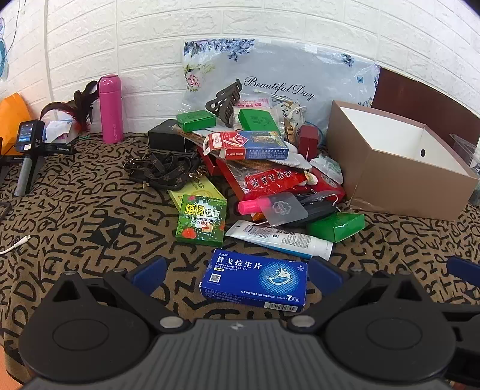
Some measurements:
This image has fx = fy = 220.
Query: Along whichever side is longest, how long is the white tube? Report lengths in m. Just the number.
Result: 0.132
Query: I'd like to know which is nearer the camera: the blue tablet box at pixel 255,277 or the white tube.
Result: blue tablet box
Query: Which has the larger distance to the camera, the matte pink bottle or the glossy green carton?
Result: matte pink bottle
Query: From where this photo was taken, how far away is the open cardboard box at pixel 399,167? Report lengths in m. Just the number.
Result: 0.265
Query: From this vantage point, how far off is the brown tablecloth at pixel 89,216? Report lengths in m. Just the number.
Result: 0.301
